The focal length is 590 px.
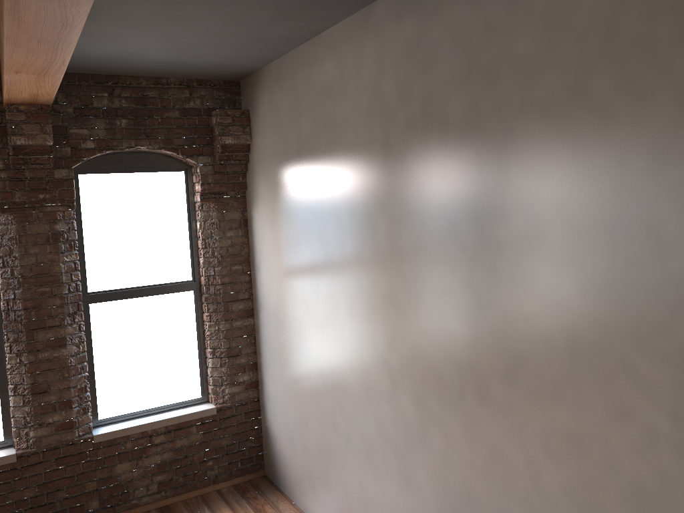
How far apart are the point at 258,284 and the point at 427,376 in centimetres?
226

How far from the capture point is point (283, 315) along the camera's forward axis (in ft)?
14.9

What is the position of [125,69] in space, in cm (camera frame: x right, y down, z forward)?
(-158, -117, 433)

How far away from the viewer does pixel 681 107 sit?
1.79 metres

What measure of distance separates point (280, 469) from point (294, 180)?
240 cm

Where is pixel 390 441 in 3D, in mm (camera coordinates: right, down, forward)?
(275, 1207, 3359)

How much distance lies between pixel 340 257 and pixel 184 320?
1.92 meters

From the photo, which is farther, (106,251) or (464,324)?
(106,251)

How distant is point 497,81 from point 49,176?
3.26 meters

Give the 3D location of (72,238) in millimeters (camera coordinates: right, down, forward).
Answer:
(-2017, 67, 4429)

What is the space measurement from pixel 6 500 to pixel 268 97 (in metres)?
3.45

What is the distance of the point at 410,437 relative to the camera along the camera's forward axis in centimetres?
318

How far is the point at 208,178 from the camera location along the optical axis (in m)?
4.84

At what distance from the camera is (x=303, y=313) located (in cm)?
423

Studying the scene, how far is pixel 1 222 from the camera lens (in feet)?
13.8

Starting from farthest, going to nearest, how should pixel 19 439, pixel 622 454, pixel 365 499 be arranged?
1. pixel 19 439
2. pixel 365 499
3. pixel 622 454

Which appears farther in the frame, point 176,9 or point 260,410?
point 260,410

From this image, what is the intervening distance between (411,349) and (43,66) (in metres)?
2.41

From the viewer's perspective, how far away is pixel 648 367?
1.95m

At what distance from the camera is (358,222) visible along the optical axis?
11.4 ft

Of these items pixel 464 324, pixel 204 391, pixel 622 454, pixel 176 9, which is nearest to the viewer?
pixel 622 454

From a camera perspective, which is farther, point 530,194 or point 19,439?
point 19,439

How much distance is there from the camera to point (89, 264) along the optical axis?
462cm
